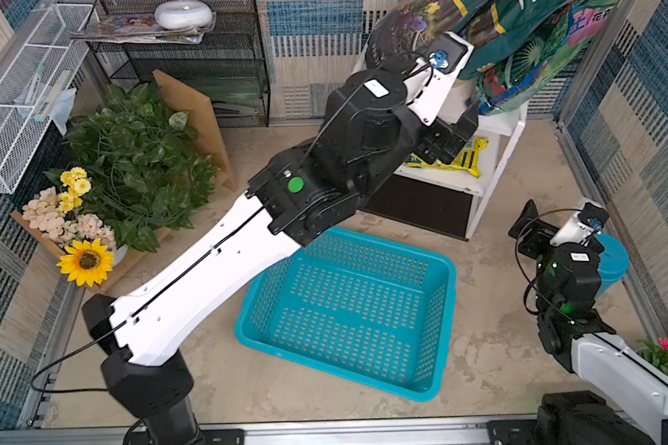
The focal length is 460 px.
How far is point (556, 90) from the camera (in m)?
1.210
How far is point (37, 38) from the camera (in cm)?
85.5
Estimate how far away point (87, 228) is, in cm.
76.4
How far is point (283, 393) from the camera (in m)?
0.815
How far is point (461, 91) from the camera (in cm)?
79.6
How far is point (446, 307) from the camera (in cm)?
80.3
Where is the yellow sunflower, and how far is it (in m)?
(85, 263), 0.712 m
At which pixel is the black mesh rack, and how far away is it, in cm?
(229, 66), 112.9 cm
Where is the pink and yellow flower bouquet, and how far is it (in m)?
(55, 212), 0.756 m
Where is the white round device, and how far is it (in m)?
(181, 14), 0.878 m
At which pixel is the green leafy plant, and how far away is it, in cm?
(129, 149), 83.8 cm
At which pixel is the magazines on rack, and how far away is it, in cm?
(136, 27), 92.7 cm
